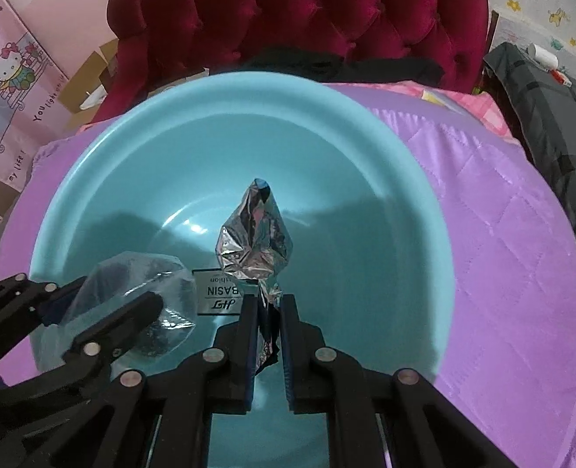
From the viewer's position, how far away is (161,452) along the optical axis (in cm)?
3.8

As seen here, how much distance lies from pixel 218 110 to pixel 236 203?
0.255ft

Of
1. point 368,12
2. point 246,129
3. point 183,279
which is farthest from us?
point 368,12

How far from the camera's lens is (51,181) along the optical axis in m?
0.281

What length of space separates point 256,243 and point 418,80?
0.752 metres

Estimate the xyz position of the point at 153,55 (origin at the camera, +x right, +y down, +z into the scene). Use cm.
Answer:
(-43.7, -60.1, 67.2)

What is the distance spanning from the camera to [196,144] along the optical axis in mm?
194

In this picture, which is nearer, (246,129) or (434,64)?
(246,129)

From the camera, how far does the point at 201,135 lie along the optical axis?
19.0cm

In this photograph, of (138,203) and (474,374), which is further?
(138,203)

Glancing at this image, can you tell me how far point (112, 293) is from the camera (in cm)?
11.6

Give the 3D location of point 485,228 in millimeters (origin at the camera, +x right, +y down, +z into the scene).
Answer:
(170, -4, 186)

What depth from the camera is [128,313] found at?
106 mm

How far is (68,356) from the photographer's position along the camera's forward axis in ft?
0.248

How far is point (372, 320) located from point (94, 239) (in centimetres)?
21.3

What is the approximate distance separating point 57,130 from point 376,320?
1.433 m

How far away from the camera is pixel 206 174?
0.211m

